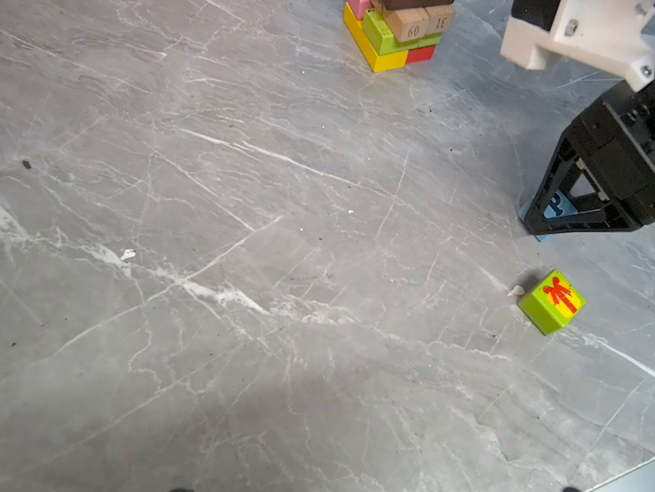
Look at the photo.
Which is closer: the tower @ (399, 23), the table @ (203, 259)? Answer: table
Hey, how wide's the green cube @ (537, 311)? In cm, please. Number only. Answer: 3.4
